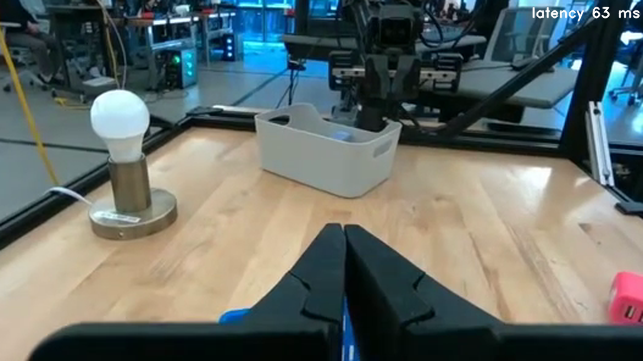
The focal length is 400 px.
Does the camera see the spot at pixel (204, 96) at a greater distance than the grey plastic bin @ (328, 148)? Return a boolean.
true
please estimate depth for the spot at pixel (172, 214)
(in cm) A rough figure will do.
46
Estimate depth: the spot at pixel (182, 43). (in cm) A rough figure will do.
444
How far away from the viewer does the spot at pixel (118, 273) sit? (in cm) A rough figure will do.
37
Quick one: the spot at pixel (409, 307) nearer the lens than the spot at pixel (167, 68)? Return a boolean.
true
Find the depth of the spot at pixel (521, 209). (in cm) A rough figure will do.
55
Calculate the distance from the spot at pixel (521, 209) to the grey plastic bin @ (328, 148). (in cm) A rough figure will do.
27
